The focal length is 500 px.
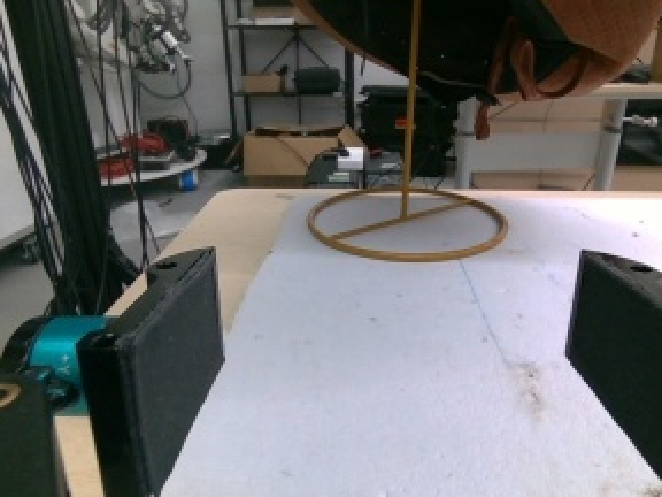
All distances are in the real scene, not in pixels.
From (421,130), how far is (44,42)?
6.859ft

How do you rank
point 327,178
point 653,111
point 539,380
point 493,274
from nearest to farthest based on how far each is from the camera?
point 539,380 < point 493,274 < point 327,178 < point 653,111

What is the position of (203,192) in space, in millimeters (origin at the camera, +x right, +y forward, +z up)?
(-681, 2702, 301)

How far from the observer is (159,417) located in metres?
0.08

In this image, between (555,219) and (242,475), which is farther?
(555,219)

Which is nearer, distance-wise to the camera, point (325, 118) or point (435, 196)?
point (435, 196)

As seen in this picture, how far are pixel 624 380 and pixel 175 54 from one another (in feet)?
9.78

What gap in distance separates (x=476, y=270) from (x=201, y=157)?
2.76 m

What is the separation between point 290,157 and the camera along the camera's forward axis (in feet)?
8.38

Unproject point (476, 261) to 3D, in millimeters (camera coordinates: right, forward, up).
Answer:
(100, 338, -9)

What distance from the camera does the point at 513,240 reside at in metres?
0.37

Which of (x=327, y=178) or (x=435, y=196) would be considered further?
(x=327, y=178)

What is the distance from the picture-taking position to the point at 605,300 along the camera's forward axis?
0.10 m

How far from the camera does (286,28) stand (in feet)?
9.77

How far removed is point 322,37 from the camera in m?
3.12

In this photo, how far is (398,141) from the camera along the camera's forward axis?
9.505 feet

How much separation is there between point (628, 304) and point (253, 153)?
2.60 metres

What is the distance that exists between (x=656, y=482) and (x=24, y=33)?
1246 millimetres

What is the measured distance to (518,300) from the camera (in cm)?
28.8

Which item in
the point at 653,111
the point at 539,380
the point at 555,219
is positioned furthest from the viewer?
the point at 653,111

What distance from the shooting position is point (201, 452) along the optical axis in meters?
0.19

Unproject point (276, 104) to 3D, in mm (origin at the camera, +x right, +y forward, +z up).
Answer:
(-342, 3208, 916)

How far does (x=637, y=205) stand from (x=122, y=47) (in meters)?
2.69
